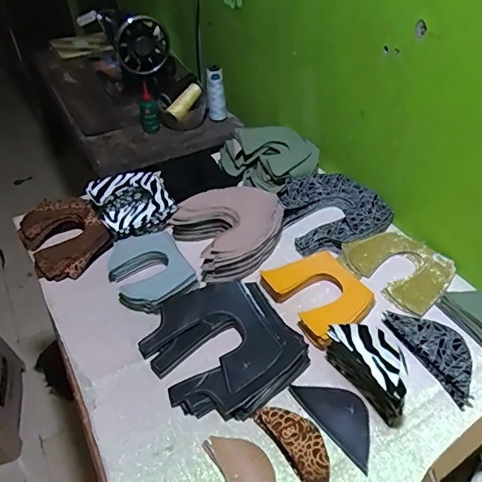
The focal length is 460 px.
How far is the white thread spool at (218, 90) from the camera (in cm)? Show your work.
Edge pixels: (213, 65), (219, 122)
Actual size ≈ 14.4 cm
Size in pixels = sqrt((219 - 213)^2 + (122 - 65)^2) = 57 px
Depth = focal length * actual size / size in pixels = 460 * 14.4 / 57 = 116.2 cm
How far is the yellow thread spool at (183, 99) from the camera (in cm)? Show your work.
Edge pixels: (200, 86), (172, 116)
Actual size ≈ 10.2 cm
Size in pixels = sqrt((200 - 172)^2 + (116 - 86)^2) = 41 px
Depth = focal length * actual size / size in pixels = 460 * 10.2 / 41 = 114.4 cm
